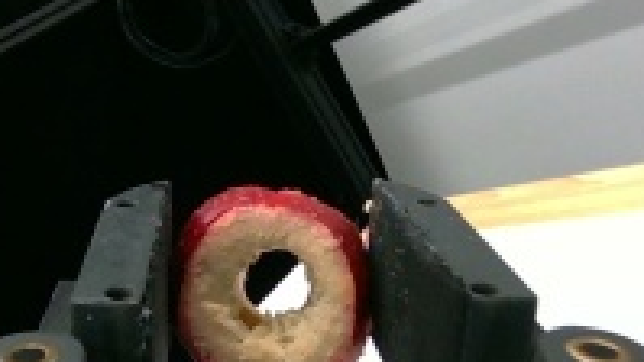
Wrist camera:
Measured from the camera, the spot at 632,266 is 0.38 metres away.
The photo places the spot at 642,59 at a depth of 1.48 metres.
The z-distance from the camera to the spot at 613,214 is 0.44 metres.
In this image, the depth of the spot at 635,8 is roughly 1.44 metres.
